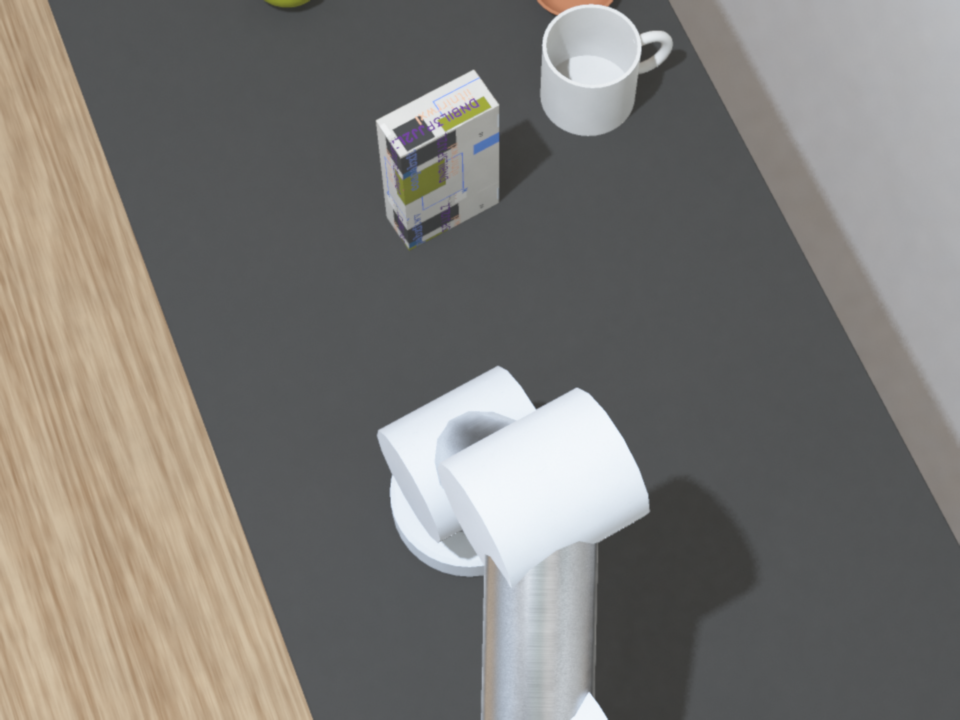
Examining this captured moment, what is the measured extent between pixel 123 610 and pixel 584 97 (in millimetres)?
1085

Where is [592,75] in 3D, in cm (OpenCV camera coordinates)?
(10.7, -27.0, 173.6)

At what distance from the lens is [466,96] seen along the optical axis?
153.3 centimetres

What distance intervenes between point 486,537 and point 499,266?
479 millimetres

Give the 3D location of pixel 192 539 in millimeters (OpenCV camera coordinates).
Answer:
(-382, 238, 2431)

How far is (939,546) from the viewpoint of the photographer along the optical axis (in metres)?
1.550

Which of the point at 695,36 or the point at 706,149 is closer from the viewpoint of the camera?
the point at 706,149

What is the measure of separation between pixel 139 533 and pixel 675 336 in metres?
1.050

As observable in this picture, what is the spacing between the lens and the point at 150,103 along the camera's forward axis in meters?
1.731

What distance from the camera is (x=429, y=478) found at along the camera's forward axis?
1404mm

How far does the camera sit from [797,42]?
2259mm

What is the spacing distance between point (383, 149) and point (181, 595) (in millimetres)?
1024

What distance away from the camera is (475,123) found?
60.39 inches

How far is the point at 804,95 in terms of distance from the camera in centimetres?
230.0

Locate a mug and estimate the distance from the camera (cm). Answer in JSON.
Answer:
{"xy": [594, 60], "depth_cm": 174.3}

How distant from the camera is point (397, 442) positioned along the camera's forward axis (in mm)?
1417

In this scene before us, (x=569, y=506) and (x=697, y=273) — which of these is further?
(x=697, y=273)

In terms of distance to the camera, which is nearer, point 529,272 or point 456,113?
point 456,113
